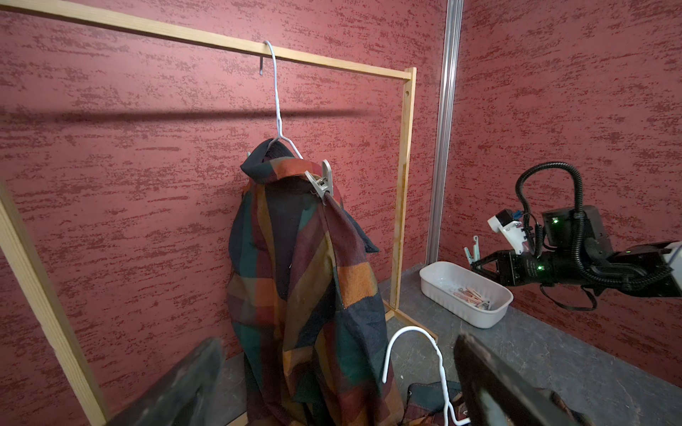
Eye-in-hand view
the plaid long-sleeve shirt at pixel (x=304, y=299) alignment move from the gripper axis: Left 1.5 inches, down 4.4 inches.
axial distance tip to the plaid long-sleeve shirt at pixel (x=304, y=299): 5.2 inches.
